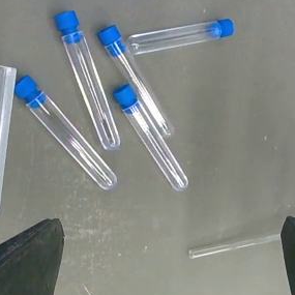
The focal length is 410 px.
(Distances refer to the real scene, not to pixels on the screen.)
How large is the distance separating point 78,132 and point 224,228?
5.88 inches

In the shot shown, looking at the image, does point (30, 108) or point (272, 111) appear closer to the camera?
point (30, 108)

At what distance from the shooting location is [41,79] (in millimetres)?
248

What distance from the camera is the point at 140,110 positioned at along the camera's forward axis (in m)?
0.281

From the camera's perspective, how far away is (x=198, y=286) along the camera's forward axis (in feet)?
1.051

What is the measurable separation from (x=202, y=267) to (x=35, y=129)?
0.564ft

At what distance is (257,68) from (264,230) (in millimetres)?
141

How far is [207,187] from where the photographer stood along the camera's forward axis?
318 millimetres

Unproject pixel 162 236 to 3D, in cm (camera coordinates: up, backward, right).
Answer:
(-6.7, -30.0, 1.2)

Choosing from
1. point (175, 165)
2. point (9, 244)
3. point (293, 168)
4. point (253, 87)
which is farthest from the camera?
point (293, 168)

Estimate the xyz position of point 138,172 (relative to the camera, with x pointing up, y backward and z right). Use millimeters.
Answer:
(-18, -286, -6)

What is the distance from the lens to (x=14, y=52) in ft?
0.786

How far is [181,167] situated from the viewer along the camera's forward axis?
304mm

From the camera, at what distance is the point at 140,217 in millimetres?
289

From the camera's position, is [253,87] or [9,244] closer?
[9,244]

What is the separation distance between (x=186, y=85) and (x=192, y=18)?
0.159ft

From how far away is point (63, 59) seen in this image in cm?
25.4

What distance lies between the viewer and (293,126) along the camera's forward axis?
0.363m

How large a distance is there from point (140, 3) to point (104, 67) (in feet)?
0.168

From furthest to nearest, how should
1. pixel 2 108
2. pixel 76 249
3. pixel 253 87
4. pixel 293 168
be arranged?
pixel 293 168 > pixel 253 87 > pixel 76 249 > pixel 2 108

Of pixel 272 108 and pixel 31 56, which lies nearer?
pixel 31 56

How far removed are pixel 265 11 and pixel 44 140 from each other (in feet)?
0.688

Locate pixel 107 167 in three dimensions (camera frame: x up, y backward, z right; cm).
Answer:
(-1.3, -27.3, -2.7)
